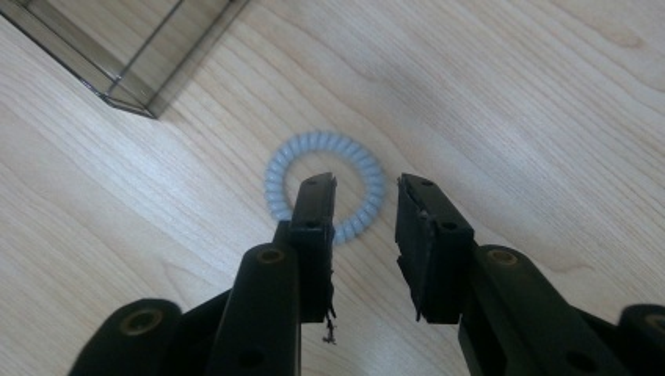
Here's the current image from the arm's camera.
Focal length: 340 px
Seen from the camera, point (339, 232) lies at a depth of 15 cm.
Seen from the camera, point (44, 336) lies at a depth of 16 cm.
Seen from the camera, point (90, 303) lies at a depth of 16 cm.
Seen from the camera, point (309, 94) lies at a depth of 16 cm.
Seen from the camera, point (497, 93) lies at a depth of 16 cm.
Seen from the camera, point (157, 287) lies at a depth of 16 cm.
